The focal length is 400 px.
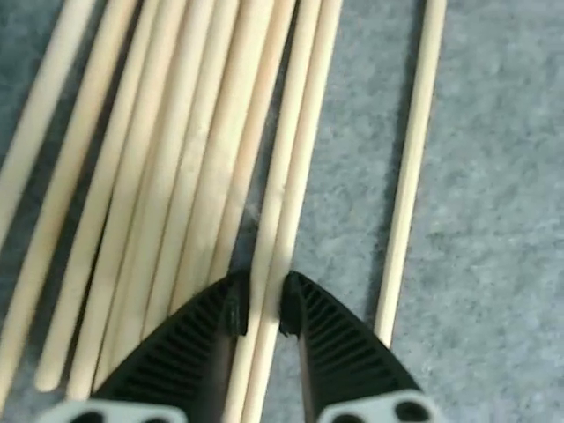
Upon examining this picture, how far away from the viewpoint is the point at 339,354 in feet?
0.30

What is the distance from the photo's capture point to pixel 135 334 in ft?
0.44

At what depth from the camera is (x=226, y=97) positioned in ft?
0.43

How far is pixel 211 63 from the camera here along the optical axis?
5.09 inches

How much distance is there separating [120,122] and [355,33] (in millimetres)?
83

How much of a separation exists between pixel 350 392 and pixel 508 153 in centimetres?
10.9

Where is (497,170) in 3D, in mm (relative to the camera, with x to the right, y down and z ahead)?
(75, -15, 145)

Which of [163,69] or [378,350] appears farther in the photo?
[163,69]

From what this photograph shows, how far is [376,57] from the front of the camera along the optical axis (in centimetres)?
13.8

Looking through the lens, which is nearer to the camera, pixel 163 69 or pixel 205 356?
pixel 205 356

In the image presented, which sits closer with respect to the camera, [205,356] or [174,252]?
[205,356]

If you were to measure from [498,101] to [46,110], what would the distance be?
150 mm

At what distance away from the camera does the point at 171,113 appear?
12.8cm

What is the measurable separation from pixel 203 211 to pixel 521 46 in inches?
5.01

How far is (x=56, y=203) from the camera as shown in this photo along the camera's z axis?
0.12 m

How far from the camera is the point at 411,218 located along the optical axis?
142mm

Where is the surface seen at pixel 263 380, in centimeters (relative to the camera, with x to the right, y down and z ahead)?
(-1.0, 5.8, 13.8)
